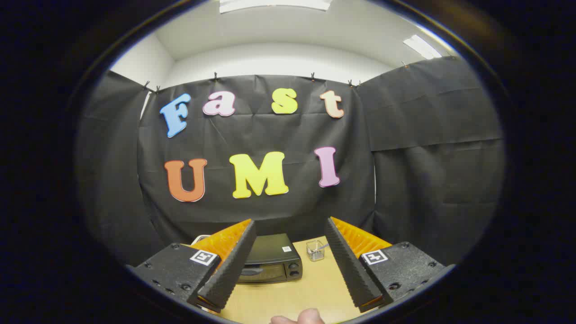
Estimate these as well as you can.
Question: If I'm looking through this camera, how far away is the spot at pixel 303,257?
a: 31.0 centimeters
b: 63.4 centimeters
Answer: b

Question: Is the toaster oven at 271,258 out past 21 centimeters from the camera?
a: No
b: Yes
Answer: b

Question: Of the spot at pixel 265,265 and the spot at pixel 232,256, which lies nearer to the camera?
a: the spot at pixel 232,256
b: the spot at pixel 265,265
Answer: a

